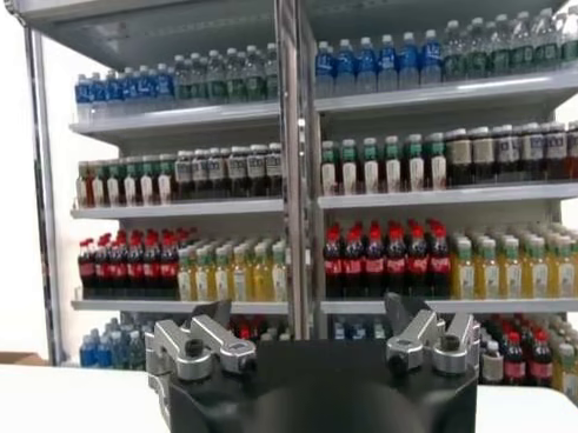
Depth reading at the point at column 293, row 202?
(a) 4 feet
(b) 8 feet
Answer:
(a) 4 feet
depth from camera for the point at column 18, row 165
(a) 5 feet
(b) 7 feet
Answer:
(b) 7 feet
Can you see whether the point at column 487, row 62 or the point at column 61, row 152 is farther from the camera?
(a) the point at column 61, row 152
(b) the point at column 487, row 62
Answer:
(a) the point at column 61, row 152
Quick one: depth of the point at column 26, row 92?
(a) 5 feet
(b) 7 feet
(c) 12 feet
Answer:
(b) 7 feet
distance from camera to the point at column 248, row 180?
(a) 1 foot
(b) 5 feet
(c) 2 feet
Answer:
(b) 5 feet
